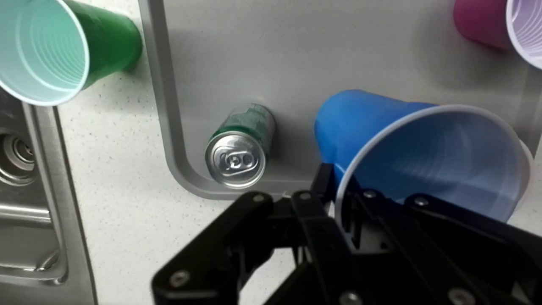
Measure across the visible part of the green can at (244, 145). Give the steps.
Actual size ≈ 5.1 cm
Endpoints: (210, 137), (268, 152)
Size in pixels = sqrt((268 - 210)^2 + (152 - 137)^2) = 60 px
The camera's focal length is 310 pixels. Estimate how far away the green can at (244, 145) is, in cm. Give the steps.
Distance = focal length * actual size / size in pixels = 310 * 5.1 / 60 = 26.4 cm
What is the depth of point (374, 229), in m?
0.109
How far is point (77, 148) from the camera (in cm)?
40.0
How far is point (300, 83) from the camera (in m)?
0.341
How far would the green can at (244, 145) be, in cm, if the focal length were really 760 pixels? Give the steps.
Distance = focal length * actual size / size in pixels = 760 * 5.1 / 60 = 64.6 cm
